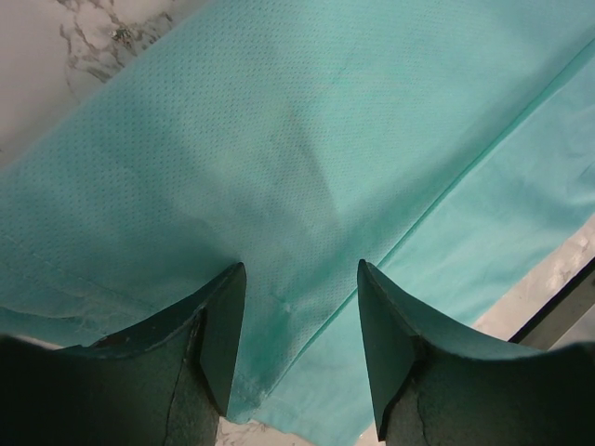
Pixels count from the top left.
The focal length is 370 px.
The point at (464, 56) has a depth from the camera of seventeen centimetres.
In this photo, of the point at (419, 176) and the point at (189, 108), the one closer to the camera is the point at (189, 108).
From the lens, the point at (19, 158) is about ten centimetres away.
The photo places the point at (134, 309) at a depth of fourteen centimetres.
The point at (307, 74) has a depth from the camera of thirteen centimetres.
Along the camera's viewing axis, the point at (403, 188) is nineteen centimetres out.
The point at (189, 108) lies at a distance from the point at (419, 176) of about thirteen centimetres.
